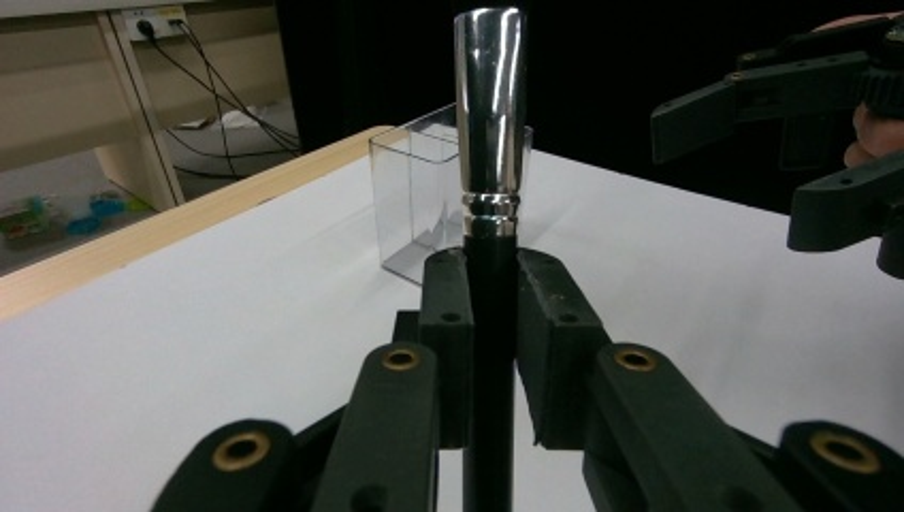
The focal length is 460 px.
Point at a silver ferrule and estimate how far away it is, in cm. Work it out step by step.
Pixel: (491, 60)
Edges: (457, 122), (523, 122)
Size in pixels = 523 − 457 = 66 px
Actual size ≈ 1.2 cm
Distance = focal length × actual size ÷ size in pixels = 460 × 1.2 ÷ 66 = 8.4 cm
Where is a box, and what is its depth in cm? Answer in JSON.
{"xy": [416, 169], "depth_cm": 28.5}
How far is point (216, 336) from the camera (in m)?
0.29
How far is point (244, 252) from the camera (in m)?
0.36
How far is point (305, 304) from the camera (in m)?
0.32
